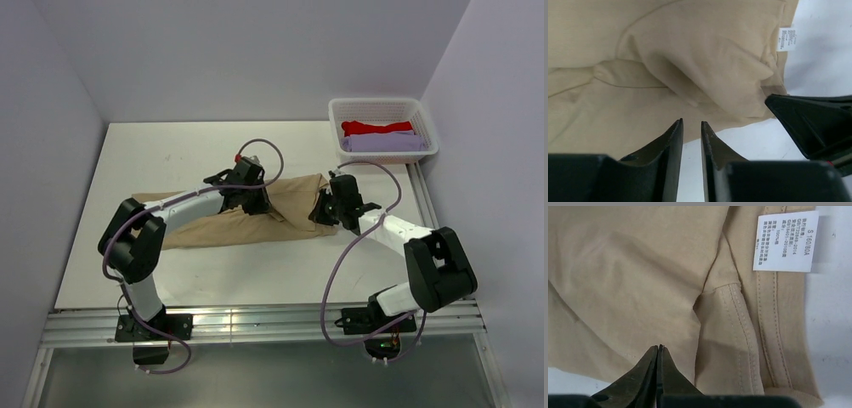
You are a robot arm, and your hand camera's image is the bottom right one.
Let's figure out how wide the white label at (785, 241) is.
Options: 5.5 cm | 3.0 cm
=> 3.0 cm
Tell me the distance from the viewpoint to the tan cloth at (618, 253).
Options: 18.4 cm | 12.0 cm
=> 18.4 cm
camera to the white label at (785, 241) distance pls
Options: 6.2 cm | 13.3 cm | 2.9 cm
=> 13.3 cm
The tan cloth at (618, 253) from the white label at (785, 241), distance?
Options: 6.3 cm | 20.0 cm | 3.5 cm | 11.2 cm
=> 11.2 cm
